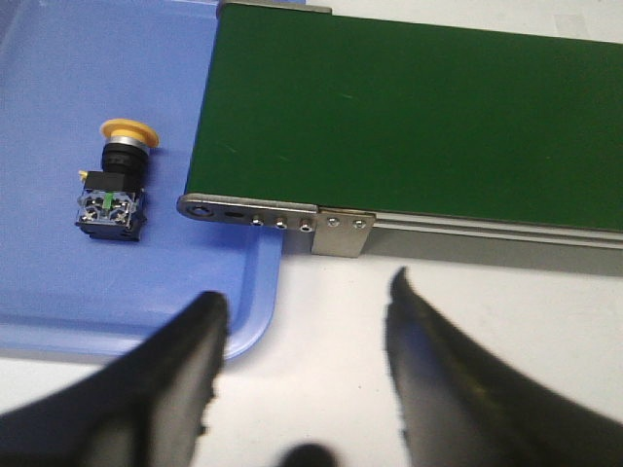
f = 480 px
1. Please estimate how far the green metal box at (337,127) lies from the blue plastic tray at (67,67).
Approximately 234 mm.
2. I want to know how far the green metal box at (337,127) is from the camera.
Approximately 297 mm.
